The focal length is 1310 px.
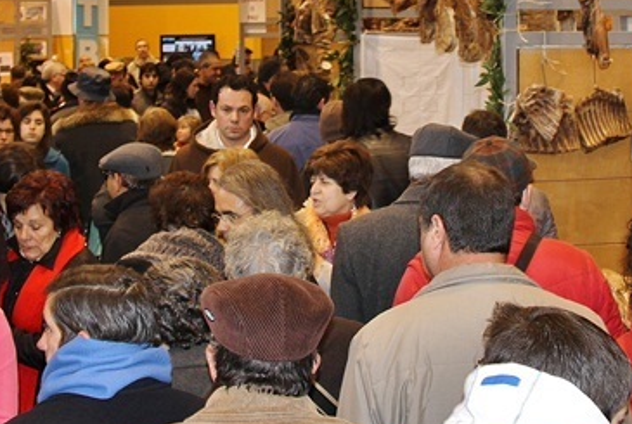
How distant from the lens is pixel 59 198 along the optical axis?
4.46 m

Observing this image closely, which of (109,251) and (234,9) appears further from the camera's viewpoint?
(234,9)

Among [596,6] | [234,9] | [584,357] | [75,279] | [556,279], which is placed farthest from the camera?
[234,9]

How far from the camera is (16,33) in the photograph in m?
16.9

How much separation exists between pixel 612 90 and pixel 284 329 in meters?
4.77

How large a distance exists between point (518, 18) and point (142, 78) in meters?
6.15

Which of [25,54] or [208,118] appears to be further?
[25,54]

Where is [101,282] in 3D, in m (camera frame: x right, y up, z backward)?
(-0.43, -0.14, -2.64)

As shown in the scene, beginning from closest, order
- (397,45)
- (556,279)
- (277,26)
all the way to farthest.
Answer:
(556,279) → (397,45) → (277,26)

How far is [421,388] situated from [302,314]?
800 millimetres

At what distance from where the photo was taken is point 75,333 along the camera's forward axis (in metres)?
2.60

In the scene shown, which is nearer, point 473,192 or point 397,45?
point 473,192

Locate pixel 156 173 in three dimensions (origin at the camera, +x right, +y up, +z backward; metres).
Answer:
(-0.61, 0.15, -5.02)

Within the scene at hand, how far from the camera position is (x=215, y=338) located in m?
2.25

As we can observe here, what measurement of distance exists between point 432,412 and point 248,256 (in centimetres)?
59

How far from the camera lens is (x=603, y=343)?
89.7 inches

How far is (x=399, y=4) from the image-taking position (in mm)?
8718

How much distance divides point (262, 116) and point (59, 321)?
19.3ft

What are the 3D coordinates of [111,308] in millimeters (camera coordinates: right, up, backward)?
(-398, -188, -2556)

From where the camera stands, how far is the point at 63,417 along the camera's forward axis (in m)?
2.45

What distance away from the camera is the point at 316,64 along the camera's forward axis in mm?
11796

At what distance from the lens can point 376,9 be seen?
967 centimetres

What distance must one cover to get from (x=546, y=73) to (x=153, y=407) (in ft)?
14.8
